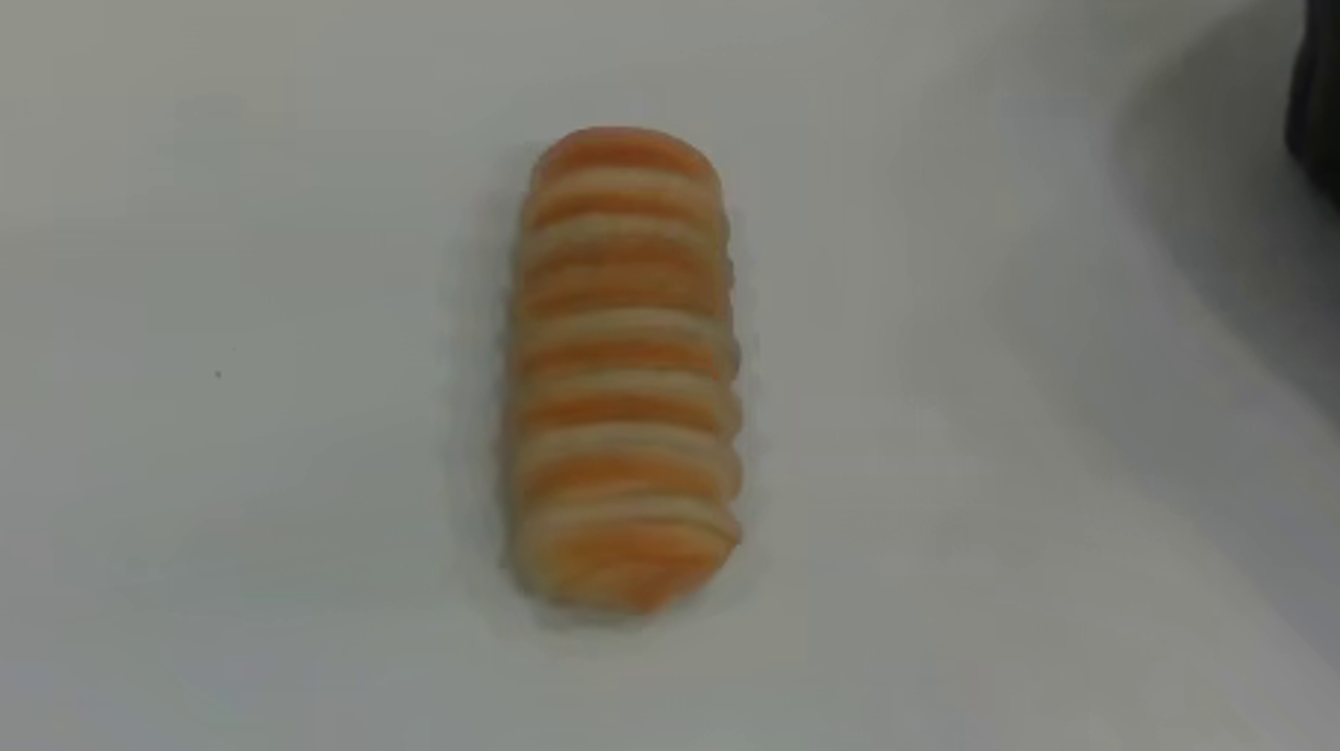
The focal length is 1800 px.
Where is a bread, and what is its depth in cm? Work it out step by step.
Pixel: (622, 357)
Endpoints: (624, 131), (624, 611)
Size in pixels = 611 − 131 = 480 px
Actual size ≈ 14.1 cm
Depth = focal length × actual size ÷ size in pixels = 1800 × 14.1 ÷ 480 = 52.9 cm
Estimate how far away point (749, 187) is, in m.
0.56
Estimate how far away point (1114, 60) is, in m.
0.59
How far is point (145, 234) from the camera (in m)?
0.54
